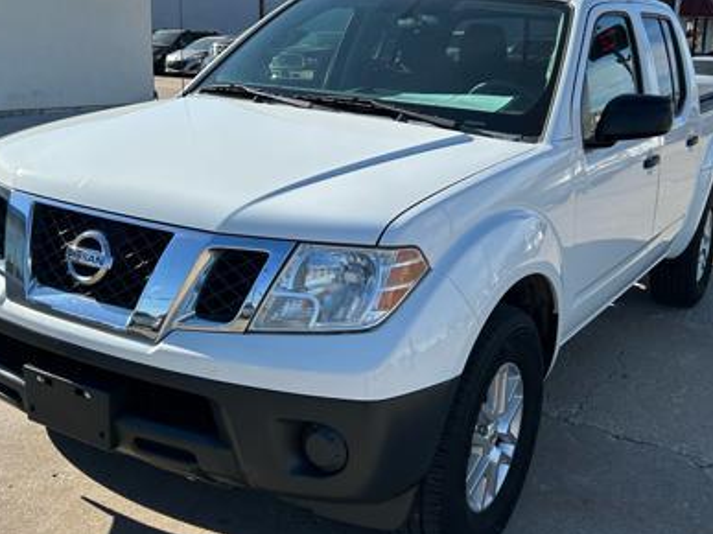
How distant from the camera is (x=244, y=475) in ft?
7.60

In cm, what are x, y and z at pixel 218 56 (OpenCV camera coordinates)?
(-67, -102, 426)

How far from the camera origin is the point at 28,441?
141 inches

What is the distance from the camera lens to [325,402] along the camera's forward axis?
2220 millimetres

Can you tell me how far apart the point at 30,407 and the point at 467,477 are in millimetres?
1306

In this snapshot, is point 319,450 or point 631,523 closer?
point 319,450

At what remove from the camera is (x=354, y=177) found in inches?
101

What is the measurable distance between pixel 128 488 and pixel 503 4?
8.11 feet

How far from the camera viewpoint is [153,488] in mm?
3300

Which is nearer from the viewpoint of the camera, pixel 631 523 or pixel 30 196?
pixel 30 196

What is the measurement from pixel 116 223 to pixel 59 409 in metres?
0.55

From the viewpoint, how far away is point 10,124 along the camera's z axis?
1396 cm

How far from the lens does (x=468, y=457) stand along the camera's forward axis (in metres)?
2.69

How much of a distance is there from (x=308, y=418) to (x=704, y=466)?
2.19 metres

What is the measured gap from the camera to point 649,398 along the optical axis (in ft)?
14.3

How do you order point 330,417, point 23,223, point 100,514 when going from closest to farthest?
point 330,417, point 23,223, point 100,514

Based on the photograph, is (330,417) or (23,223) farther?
(23,223)

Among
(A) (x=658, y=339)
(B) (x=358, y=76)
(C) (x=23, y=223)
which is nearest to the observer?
(C) (x=23, y=223)

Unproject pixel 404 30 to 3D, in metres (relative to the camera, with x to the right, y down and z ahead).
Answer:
(0.21, -1.02, 3.80)

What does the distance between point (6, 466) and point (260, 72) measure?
1.92m

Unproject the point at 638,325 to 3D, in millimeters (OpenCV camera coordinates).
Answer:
(1721, 352, 5450)

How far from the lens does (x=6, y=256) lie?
2.68 metres

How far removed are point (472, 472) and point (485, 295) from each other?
2.06 ft
